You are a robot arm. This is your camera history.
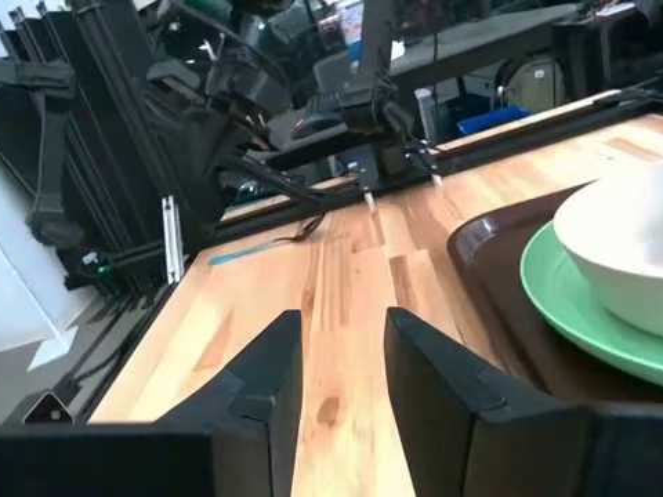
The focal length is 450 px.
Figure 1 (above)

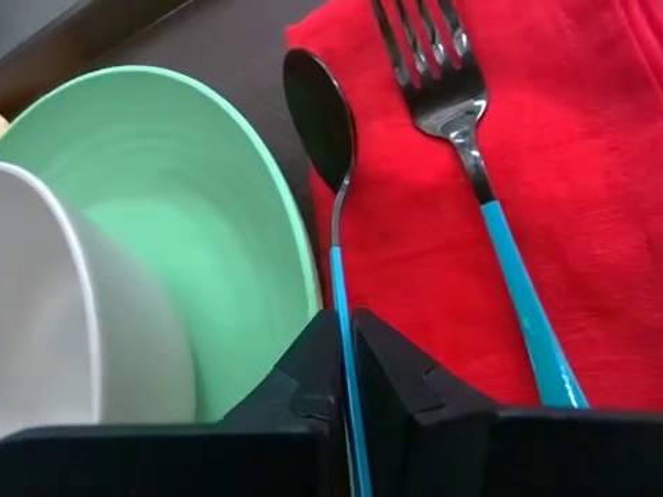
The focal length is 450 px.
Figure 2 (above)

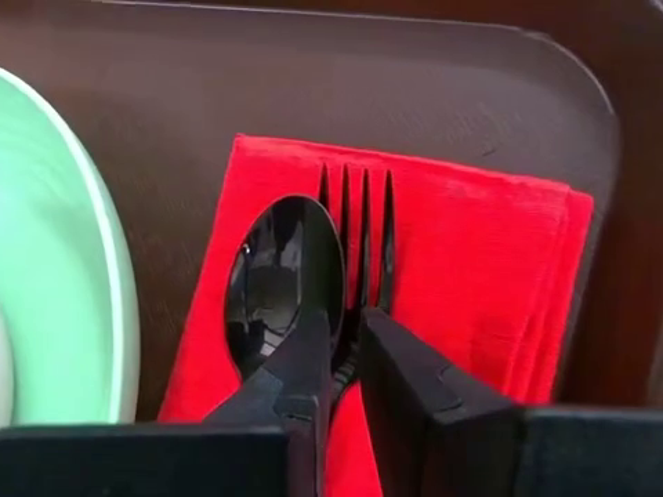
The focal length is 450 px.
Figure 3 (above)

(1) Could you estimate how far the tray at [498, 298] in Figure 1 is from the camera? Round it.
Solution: approx. 39 centimeters
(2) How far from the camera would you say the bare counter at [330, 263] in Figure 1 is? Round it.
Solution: approx. 57 centimeters
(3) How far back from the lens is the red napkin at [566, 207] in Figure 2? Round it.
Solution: approx. 13 centimeters
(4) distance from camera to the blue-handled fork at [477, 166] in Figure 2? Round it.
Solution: approx. 15 centimeters
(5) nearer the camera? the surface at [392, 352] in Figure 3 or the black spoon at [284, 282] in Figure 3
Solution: the surface at [392, 352] in Figure 3
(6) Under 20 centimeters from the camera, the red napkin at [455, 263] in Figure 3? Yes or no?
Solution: yes
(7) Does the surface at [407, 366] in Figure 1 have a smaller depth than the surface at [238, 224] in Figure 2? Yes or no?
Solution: yes
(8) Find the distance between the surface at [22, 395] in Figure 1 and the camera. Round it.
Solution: approx. 222 centimeters
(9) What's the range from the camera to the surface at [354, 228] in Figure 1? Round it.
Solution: approx. 65 centimeters
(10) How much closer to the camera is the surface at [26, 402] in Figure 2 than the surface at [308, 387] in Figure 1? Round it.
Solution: 17 centimeters
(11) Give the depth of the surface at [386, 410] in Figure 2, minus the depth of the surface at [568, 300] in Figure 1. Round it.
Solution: -27 centimeters
